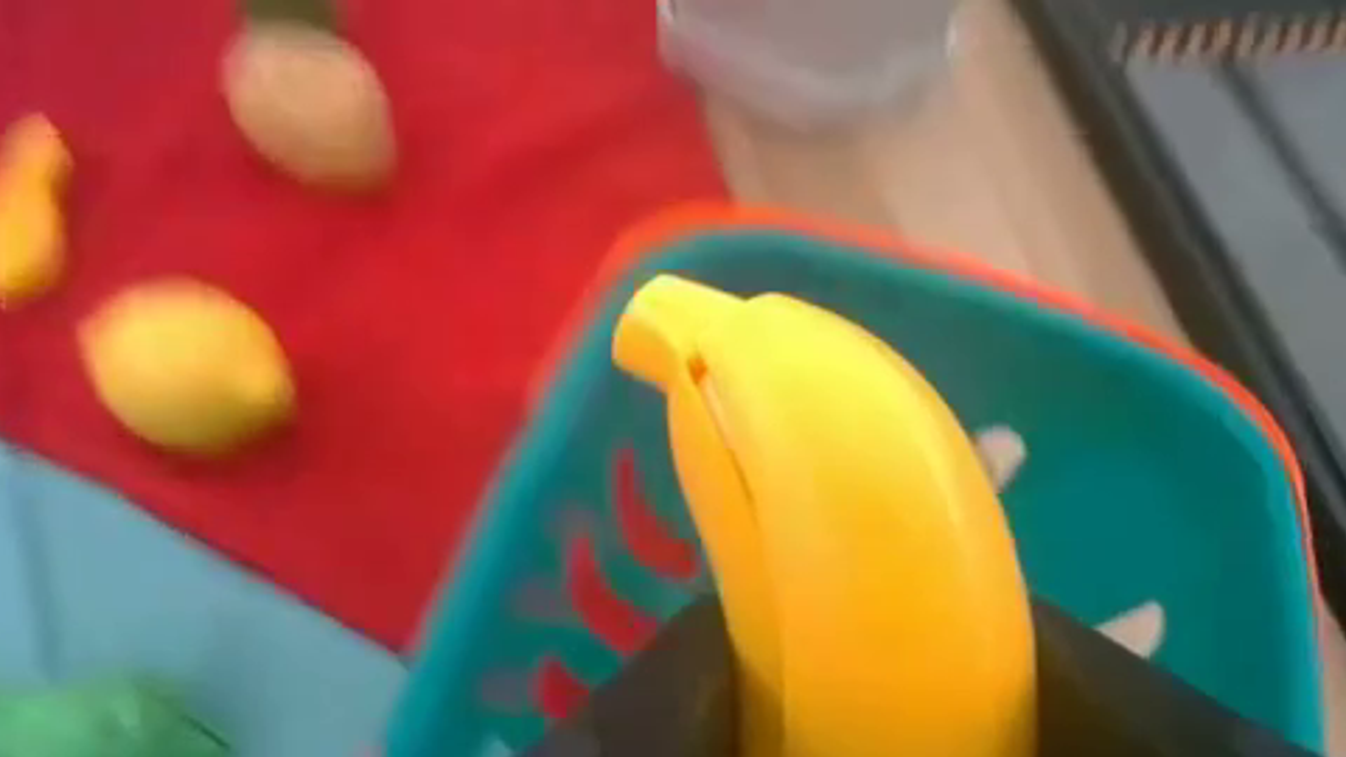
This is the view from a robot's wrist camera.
To drop the yellow lemon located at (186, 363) out of the shot soonest, which way should the camera pan, right or left?
Options: left | right
-> right
With x counting up from the image's left edge, would assigning the yellow lemon's x to the yellow toy banana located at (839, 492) by mistake give an x that is too large or too small?
Options: too large | too small
-> too small
